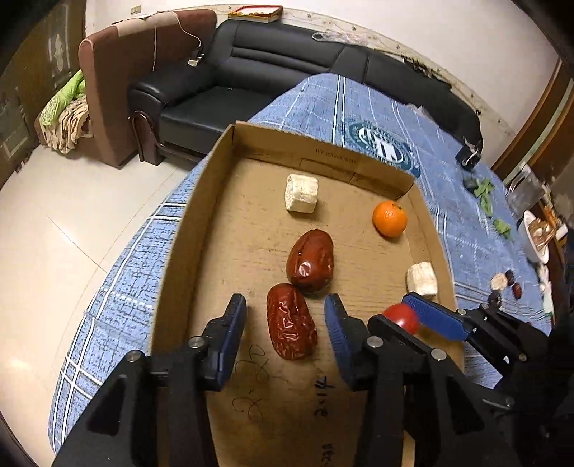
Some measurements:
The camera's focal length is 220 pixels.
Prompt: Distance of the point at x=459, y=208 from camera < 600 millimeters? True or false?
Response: true

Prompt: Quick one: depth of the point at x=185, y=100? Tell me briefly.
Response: 910 millimeters or so.

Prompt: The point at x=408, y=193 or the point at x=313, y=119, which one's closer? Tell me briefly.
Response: The point at x=408, y=193 is nearer.

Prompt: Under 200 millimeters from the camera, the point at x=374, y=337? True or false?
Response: true

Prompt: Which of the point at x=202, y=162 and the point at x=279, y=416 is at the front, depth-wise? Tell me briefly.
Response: The closer one is the point at x=279, y=416.

